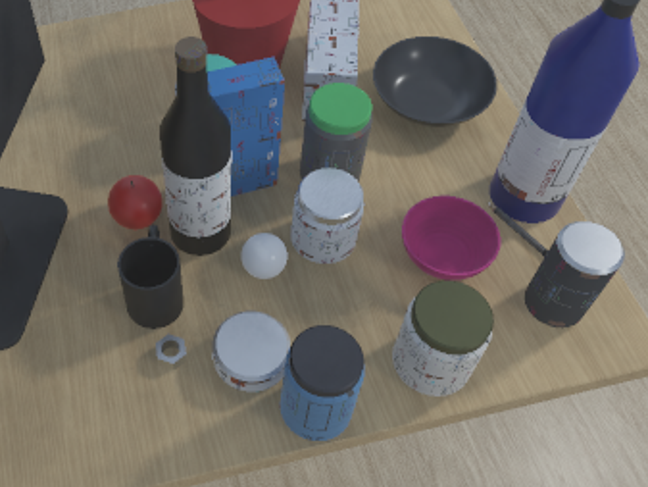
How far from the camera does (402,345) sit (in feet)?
2.859

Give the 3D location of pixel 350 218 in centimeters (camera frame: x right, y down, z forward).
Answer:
(2.8, -2.9, 92.2)

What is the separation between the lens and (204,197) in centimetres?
88.1

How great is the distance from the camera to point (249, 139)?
0.950 meters

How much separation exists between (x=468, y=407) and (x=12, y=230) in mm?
568

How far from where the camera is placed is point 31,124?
1.067 metres

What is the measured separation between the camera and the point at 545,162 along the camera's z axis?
3.139 ft

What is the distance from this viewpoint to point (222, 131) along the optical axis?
82.7 cm

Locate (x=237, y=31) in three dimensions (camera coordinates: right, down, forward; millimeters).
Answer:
(-110, -270, 1022)

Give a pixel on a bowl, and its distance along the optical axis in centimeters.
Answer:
(450,237), 102.0 centimeters

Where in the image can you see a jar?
(443,337)

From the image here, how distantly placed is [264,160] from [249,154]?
2.7cm

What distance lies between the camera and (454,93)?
3.794ft

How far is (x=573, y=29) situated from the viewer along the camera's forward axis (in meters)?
0.858

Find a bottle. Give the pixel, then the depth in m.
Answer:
(197, 156), 0.822 m
